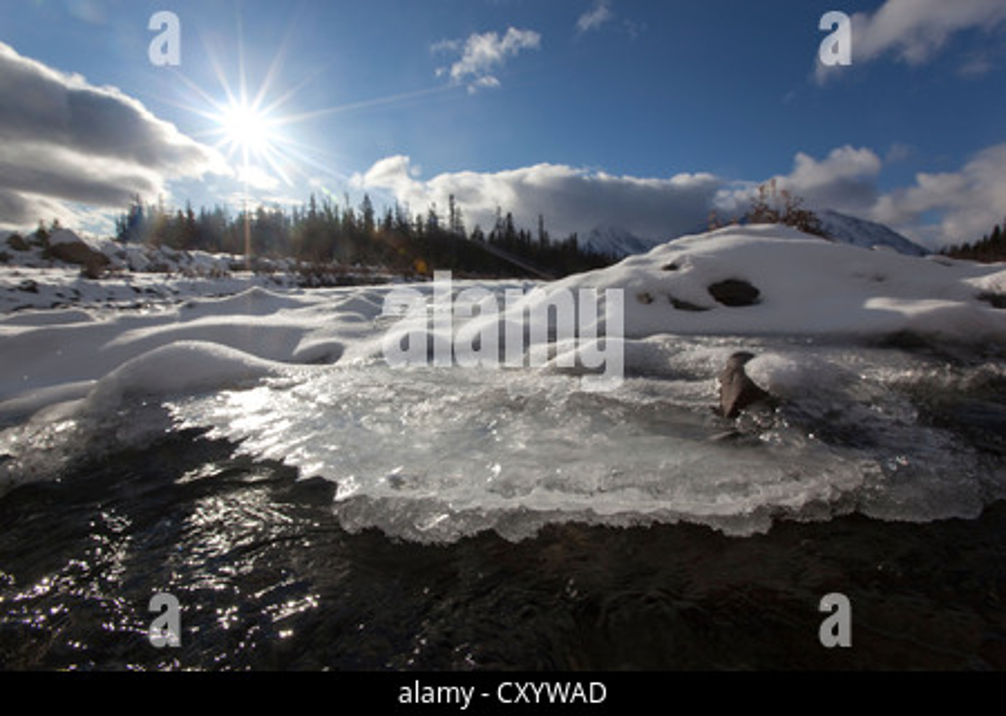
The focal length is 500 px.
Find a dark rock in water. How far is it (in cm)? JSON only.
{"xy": [738, 388], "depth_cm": 159.1}
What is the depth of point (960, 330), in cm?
180.7
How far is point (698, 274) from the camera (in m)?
2.093
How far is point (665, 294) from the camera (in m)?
2.079
